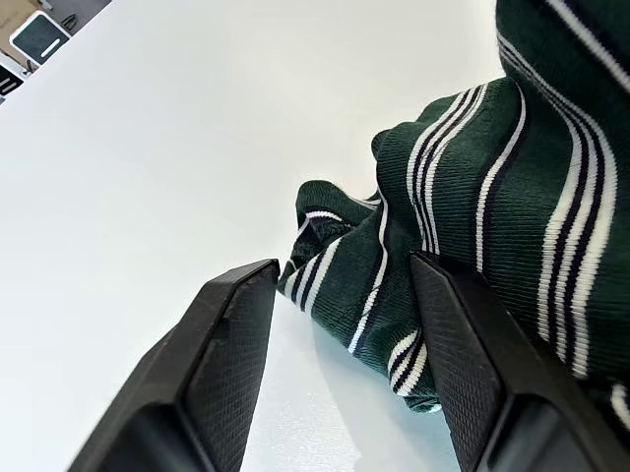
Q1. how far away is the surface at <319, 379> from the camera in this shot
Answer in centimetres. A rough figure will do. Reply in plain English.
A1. From the viewpoint of this photo, the surface at <319, 379> is 12 cm away.

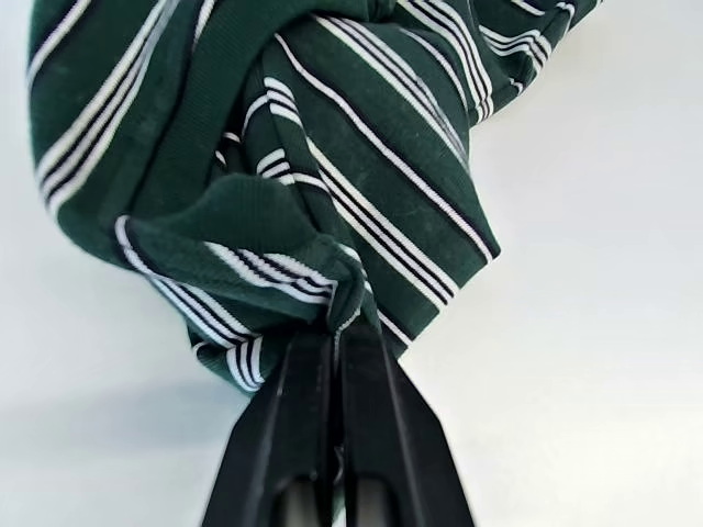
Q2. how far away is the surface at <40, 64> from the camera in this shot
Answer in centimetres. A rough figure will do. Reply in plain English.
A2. From the viewpoint of this photo, the surface at <40, 64> is 9 cm away.

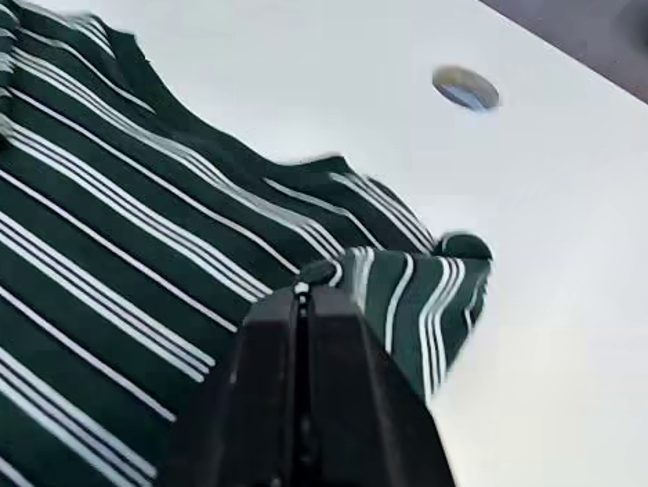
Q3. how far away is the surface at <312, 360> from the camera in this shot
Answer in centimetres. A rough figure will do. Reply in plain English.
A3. From the viewpoint of this photo, the surface at <312, 360> is 7 cm away.

